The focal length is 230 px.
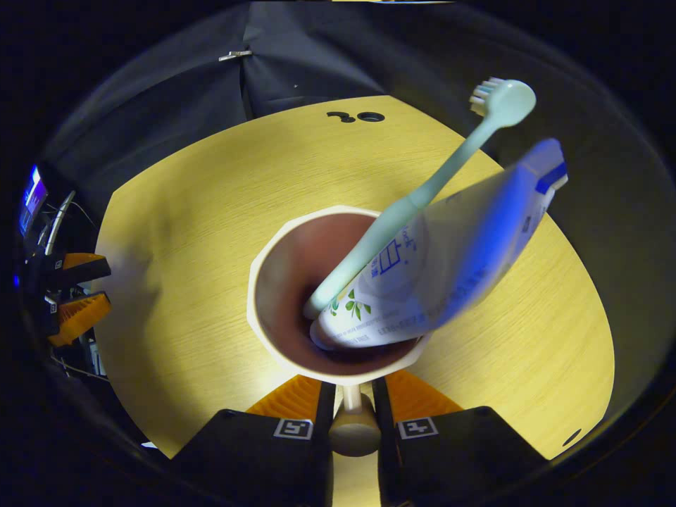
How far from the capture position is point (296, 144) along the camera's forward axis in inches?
13.39

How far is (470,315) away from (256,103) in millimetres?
905

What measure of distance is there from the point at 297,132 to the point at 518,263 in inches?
16.79

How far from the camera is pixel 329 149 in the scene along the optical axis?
1.067 feet

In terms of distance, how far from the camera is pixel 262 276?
3.55 inches

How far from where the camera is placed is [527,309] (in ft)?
0.602

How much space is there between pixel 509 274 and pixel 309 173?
0.298m

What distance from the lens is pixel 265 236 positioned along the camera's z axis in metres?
0.248

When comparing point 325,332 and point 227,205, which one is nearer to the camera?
point 325,332

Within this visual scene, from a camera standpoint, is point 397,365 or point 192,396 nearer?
point 397,365

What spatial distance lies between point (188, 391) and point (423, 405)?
24.1 cm

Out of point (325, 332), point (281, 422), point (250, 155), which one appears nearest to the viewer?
point (281, 422)

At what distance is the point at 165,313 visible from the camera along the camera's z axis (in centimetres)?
20.6

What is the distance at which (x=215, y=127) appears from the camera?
2.232 ft

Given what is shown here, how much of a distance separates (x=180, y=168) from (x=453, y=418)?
52.7 cm

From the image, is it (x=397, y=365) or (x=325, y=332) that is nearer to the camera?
(x=397, y=365)

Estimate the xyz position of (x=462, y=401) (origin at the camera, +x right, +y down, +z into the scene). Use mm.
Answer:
(117, 160, 147)

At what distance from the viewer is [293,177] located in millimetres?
295

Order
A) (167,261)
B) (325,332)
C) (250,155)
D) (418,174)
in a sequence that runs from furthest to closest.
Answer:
(250,155)
(418,174)
(167,261)
(325,332)

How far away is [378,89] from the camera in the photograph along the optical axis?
1.441 ft

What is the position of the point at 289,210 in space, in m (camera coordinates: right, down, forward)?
(-0.058, -0.058, 0.265)

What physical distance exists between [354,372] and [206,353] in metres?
0.187

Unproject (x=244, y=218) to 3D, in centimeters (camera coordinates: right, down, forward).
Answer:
(-11.7, -5.0, 26.4)
